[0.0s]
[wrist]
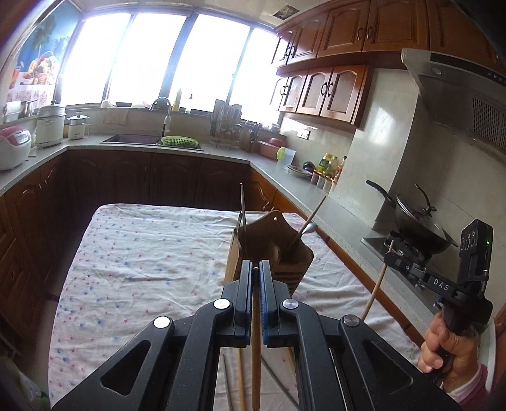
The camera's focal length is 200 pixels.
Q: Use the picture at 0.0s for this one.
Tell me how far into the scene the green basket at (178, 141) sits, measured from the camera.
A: Approx. 124.8 cm.
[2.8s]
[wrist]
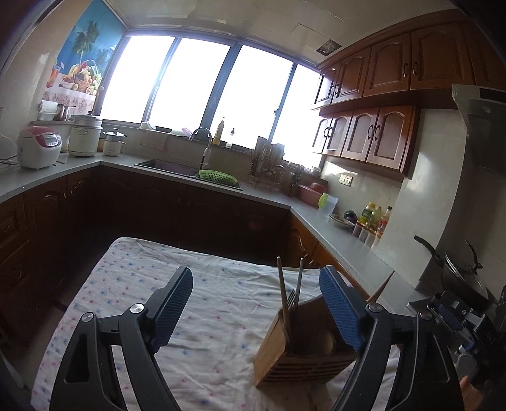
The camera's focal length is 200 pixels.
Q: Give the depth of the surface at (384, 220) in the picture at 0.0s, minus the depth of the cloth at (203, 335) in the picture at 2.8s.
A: 54.2 cm.
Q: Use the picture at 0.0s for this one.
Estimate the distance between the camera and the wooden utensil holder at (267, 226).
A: Approx. 36.4 cm.
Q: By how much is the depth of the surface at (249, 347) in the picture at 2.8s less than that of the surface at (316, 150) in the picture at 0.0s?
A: 126.1 cm.
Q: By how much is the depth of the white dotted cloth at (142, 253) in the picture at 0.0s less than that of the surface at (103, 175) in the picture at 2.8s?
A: 61.8 cm.
